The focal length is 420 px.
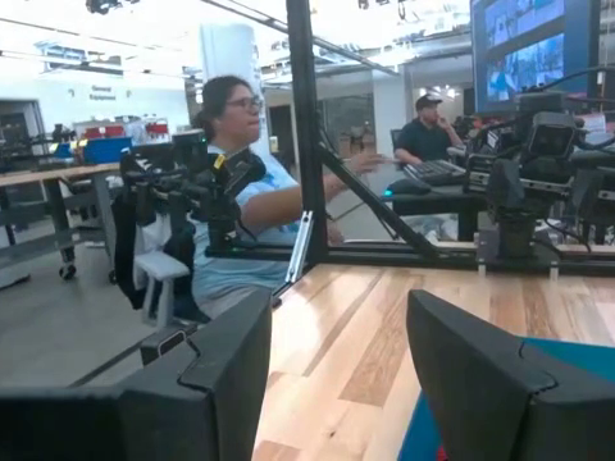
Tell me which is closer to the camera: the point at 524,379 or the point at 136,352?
the point at 524,379

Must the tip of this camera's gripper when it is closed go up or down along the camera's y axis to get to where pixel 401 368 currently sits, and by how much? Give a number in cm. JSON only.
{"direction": "down", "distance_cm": 13.4}

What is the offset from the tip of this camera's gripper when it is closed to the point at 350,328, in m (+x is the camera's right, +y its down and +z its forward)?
(0.049, 0.114, 0.457)

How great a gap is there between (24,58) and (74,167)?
251.1 cm

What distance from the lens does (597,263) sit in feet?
2.220

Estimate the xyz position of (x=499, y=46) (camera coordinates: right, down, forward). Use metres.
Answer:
(0.588, -0.564, 1.282)

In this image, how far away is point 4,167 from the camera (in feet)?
10.252

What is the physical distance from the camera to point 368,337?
53.8 centimetres

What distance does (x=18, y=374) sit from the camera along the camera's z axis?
2.133 m

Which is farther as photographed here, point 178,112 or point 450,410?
point 178,112

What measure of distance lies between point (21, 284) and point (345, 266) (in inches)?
150.80

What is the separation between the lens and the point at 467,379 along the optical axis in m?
0.076

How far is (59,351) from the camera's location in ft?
7.697

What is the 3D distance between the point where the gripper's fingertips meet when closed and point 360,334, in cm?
45.8

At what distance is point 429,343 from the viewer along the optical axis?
92 mm

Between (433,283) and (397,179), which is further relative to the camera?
(397,179)

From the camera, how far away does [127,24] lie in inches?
184.84

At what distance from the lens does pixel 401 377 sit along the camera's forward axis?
1.468 feet

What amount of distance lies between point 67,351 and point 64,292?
3.794 feet

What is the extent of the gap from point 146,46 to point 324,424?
17.564ft

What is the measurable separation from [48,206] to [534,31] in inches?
140.27

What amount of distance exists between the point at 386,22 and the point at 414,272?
14.759 feet

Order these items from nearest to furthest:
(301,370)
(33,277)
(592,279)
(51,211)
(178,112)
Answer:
(301,370), (592,279), (51,211), (33,277), (178,112)

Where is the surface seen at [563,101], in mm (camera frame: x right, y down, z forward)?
(346, -174, 566)

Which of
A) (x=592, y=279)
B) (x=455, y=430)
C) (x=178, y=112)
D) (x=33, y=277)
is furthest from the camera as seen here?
(x=178, y=112)

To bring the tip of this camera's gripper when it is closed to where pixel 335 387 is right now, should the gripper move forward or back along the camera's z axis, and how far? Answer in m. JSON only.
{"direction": "forward", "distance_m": 0.330}

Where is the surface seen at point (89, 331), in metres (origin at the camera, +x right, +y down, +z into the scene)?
(-1.367, 0.630, 2.578)
